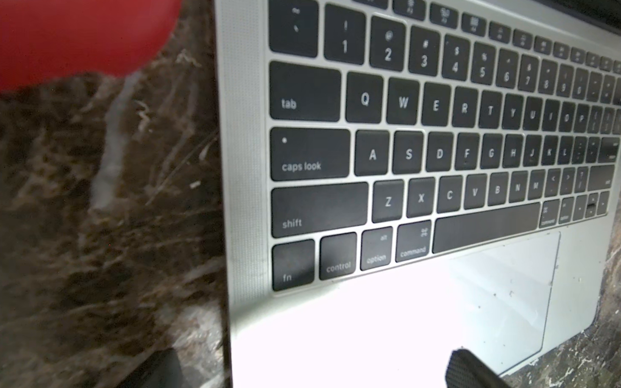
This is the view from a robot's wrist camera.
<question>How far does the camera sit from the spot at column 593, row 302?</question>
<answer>approx. 9.4in</answer>
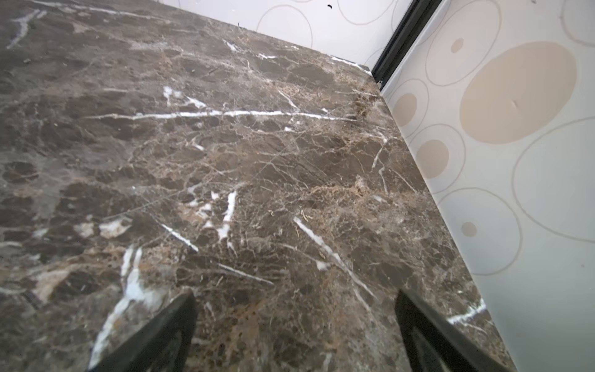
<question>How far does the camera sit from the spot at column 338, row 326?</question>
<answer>approx. 5.8in</answer>
